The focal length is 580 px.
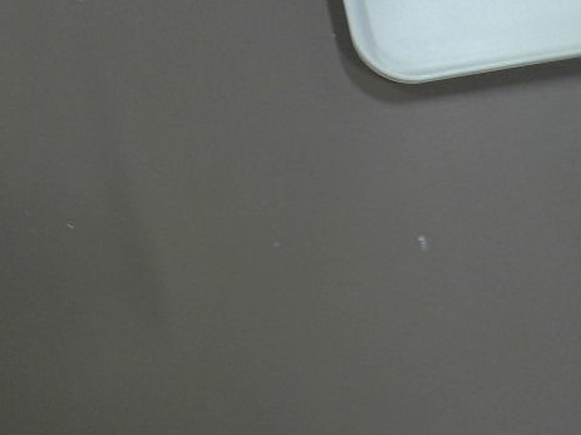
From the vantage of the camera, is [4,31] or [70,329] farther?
[4,31]

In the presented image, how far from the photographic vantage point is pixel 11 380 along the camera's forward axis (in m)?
0.293

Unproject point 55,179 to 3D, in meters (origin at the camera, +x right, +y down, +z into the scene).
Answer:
(-0.127, -0.020, 0.313)

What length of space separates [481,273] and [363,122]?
107 millimetres

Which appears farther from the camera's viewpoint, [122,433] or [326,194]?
[326,194]

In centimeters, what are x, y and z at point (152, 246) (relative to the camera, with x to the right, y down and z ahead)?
(-7.4, 1.6, 31.1)

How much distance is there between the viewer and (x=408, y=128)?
33.6 cm

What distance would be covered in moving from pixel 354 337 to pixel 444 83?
0.156 meters

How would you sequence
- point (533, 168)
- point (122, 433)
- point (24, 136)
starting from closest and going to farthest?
point (122, 433) → point (24, 136) → point (533, 168)

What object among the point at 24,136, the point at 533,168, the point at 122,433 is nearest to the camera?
the point at 122,433

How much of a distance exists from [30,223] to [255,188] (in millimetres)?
122

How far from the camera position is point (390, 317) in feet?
1.040

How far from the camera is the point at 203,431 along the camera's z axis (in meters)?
0.298

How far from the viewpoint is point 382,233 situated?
0.324 m

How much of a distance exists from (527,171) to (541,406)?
13.0cm

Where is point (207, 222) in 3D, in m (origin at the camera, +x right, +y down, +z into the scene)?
(-0.045, 0.003, 0.317)

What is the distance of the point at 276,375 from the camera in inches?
12.05

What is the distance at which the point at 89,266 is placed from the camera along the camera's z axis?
1.006 feet

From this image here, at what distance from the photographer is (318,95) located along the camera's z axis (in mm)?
335

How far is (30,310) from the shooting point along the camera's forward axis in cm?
30.0

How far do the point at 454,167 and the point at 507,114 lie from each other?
46 millimetres

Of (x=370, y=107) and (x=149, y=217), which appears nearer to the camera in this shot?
(x=149, y=217)

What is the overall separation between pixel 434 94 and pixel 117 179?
0.612ft
